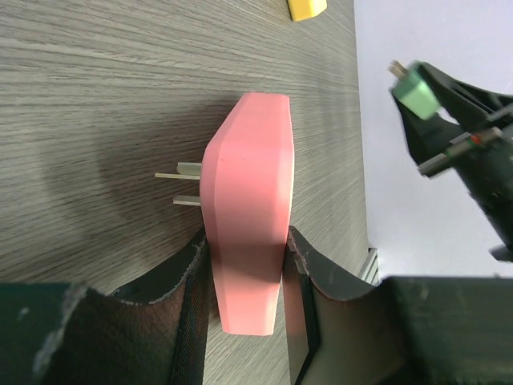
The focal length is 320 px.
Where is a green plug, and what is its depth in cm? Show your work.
Pixel: (410, 90)
Edges: (398, 62), (426, 120)
Size in pixels = sqrt((426 - 398)^2 + (120 - 62)^2) = 64 px
True size ≈ 6.5 cm
Depth = focal length * true size / size in pixels = 320 * 6.5 / 64 = 32.5 cm
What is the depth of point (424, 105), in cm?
30.2
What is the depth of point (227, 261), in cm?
12.6
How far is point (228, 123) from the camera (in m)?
0.129
